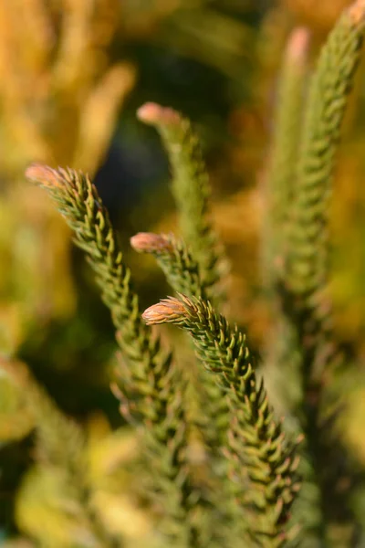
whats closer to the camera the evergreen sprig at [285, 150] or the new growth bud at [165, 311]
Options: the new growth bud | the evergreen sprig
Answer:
the new growth bud
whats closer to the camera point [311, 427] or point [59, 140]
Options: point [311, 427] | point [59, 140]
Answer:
point [311, 427]
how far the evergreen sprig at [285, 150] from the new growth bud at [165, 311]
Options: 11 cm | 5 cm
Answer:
11 cm
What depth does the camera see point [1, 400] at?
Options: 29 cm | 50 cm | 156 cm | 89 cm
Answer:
29 cm
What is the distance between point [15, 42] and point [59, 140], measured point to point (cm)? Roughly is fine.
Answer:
4 cm
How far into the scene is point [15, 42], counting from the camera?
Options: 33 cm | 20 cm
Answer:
33 cm
